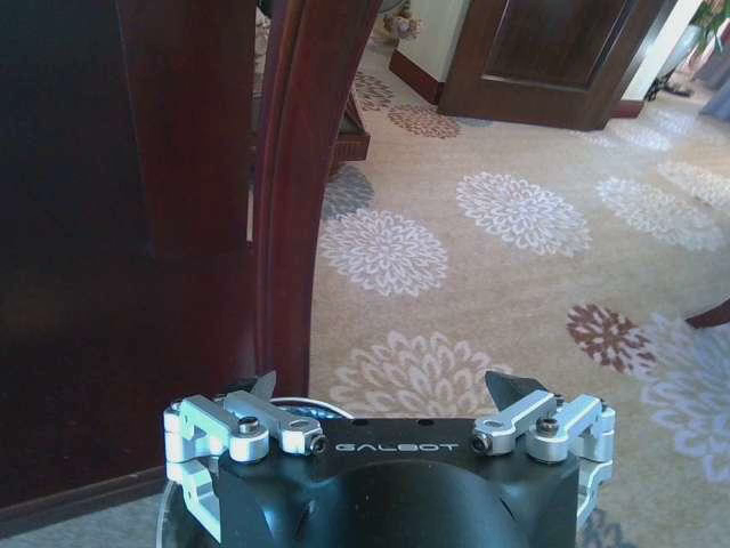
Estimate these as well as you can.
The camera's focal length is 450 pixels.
I need to know which of the point at [451, 175] and the point at [635, 333] is farther from the camera.
[A] the point at [635, 333]
[B] the point at [451, 175]
-> [B]
How much distance separates the camera from the point at [46, 436]?
[A] 1.1 feet
[B] 1.9 feet
-> [B]
Tell me whether the point at [467, 90] is closer to the camera than the point at [113, 393].
[A] No
[B] Yes
-> [A]
in the picture how much farther away the point at [607, 167] is than the point at [633, 258]
[A] 1.6 feet
[B] 2.3 feet
-> [A]
Let me check the distance from the point at [46, 436] to the point at [467, 90].
[A] 4.1 feet
[B] 6.0 feet
-> [B]
